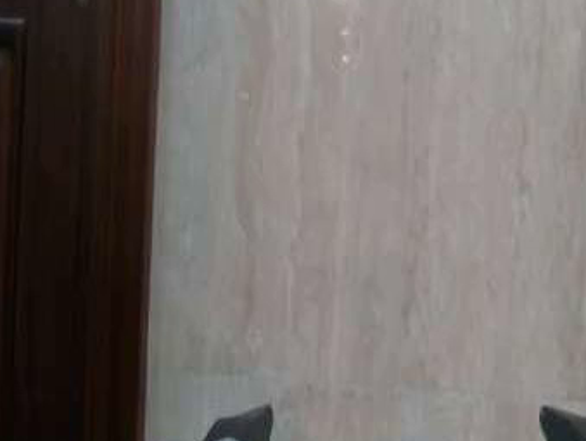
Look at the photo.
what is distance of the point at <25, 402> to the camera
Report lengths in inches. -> Estimated at 27.4 inches.
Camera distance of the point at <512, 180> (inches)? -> Approximately 20.9 inches.
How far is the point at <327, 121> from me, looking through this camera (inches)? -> Its depth is about 21.8 inches.
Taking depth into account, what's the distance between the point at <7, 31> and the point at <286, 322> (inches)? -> Close to 16.6 inches.
